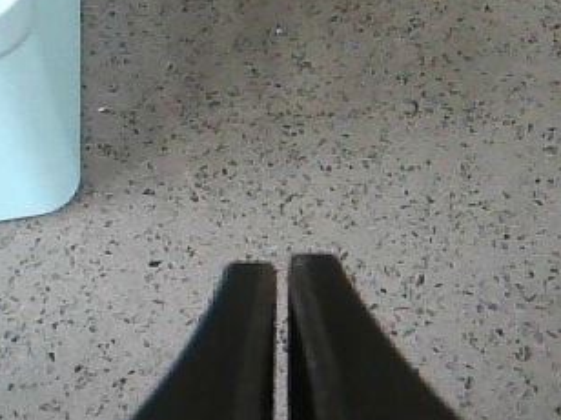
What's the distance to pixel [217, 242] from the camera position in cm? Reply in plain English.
Roughly 30.2 cm from the viewpoint.
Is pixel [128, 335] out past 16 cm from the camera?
Yes.
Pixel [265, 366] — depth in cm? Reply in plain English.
Looks like 9.3 cm.
